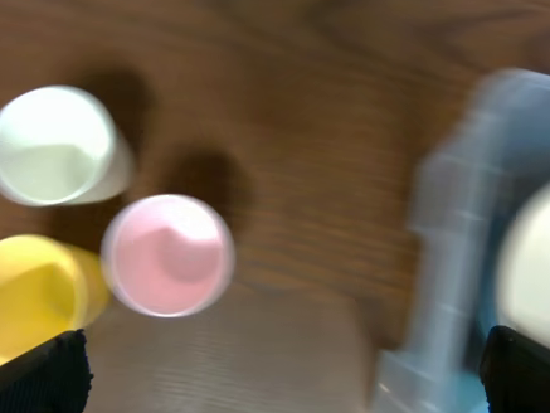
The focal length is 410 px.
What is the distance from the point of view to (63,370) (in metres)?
0.089

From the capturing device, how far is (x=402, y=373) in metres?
0.338

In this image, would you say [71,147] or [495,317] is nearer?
[495,317]

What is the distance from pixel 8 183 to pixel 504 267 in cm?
33.1

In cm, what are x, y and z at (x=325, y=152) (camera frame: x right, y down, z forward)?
(4.4, -4.7, 35.6)

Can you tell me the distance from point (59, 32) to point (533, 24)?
430 millimetres

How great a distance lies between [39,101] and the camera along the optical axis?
270 mm

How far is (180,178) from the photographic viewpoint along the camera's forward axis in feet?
1.146

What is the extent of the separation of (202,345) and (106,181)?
153mm

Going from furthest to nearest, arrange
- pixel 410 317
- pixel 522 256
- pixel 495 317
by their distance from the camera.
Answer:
pixel 410 317 > pixel 522 256 > pixel 495 317

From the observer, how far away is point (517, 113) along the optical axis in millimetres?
236

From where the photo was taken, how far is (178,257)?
1.110ft

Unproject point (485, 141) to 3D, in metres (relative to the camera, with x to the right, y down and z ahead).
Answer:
(0.115, -0.036, 0.222)

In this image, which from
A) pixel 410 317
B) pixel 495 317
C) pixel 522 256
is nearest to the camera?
pixel 495 317

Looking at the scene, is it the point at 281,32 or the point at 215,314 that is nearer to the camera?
the point at 215,314

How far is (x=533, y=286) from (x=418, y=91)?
18.7 centimetres

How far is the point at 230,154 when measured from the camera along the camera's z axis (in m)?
0.353

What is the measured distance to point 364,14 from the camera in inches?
14.53

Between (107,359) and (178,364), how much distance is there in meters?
0.057

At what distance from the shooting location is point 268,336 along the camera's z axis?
13.34 inches

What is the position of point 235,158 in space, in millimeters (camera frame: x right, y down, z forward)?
(-34, -42, 353)

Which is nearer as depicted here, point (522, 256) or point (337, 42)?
point (522, 256)

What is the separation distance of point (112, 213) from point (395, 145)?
0.821 ft
